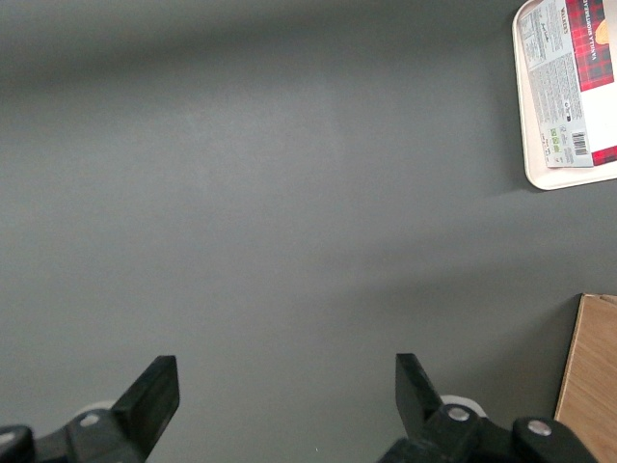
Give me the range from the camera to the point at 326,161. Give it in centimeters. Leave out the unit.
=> 54.4
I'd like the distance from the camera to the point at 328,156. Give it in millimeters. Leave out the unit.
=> 543
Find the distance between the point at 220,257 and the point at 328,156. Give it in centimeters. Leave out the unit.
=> 22.2
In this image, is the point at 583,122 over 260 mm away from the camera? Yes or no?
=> yes
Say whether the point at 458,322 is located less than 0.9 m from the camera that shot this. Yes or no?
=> yes
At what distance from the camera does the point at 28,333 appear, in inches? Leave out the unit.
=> 23.8
